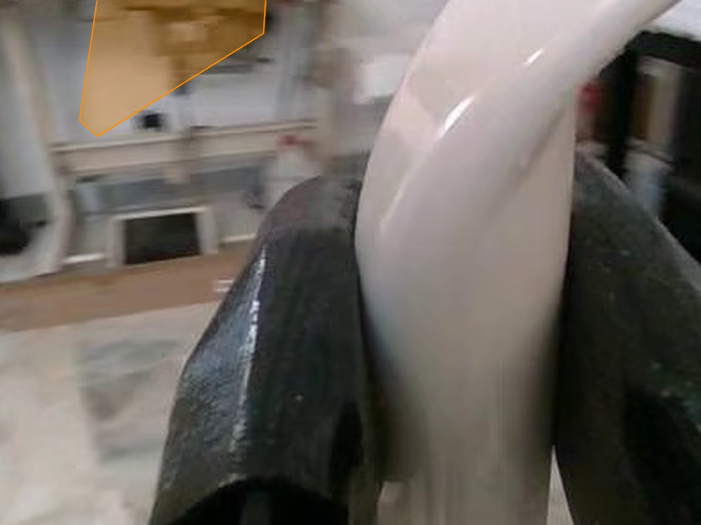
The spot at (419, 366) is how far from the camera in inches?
Around 2.7 inches
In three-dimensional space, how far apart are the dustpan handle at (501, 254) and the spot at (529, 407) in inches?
Around 0.8 inches
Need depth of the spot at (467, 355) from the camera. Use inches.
Around 2.7 inches
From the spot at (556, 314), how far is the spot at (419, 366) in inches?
Around 0.5 inches
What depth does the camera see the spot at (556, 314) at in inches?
Around 2.7 inches
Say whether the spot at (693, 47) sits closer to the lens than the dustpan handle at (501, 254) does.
No
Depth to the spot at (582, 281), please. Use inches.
Around 2.6 inches
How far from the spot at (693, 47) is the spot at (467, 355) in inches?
Around 45.2 inches
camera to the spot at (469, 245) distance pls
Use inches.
Around 2.4 inches
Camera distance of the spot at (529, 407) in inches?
Around 2.9 inches
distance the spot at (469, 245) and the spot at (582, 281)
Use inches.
Around 0.5 inches
